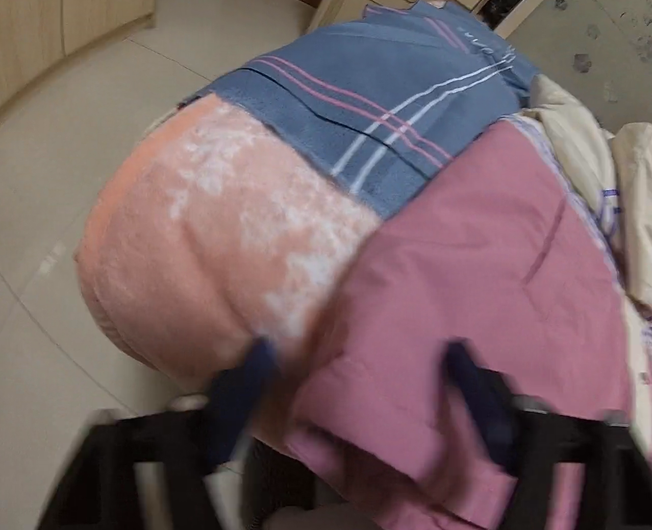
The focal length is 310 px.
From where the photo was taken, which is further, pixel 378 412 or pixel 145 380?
pixel 145 380

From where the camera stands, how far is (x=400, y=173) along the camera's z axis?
16.0cm

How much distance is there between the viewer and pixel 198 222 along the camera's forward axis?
122mm

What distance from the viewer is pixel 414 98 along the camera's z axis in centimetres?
20.9

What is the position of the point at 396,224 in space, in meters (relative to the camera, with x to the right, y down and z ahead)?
(0.031, -0.017, 0.134)

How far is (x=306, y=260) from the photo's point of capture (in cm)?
12.6

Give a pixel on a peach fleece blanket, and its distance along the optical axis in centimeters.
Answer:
(205, 238), 12.1 centimeters

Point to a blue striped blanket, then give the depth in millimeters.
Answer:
(373,105), 187 millimeters

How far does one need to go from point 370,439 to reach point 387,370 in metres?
0.02

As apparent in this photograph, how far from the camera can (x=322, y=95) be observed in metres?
0.18

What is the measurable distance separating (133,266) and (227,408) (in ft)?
0.25

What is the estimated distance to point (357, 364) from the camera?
91 mm

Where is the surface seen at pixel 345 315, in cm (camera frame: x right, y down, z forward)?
(0.6, 1.7, 10.5)

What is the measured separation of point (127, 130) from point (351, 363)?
85.5 cm

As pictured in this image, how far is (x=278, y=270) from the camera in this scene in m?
0.12

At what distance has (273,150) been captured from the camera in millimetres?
146

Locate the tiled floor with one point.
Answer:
(17, 293)

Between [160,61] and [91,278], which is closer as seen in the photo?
[91,278]

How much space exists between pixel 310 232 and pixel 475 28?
0.75 meters

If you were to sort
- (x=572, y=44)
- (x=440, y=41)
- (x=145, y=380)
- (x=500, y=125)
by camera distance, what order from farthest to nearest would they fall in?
1. (x=572, y=44)
2. (x=145, y=380)
3. (x=440, y=41)
4. (x=500, y=125)

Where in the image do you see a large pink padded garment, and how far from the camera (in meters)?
(486,284), 0.129 meters
